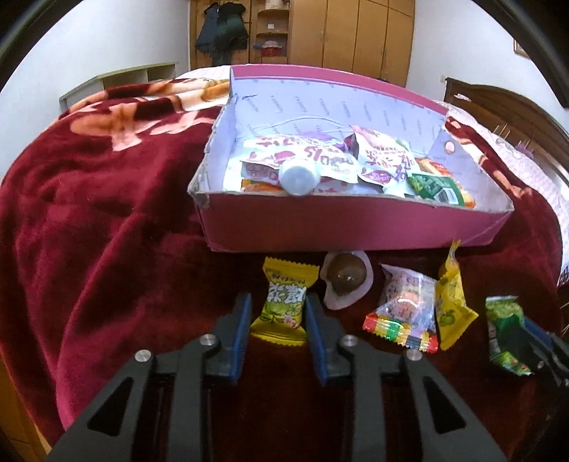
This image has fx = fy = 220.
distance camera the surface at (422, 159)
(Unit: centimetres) 20.5 centimetres
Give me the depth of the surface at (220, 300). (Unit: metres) 0.117 metres
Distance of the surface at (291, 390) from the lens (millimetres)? 86 millimetres
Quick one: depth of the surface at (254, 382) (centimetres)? 8.8 centimetres
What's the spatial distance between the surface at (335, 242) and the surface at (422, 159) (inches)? 7.4 inches
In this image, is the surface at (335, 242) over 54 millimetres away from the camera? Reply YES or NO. YES
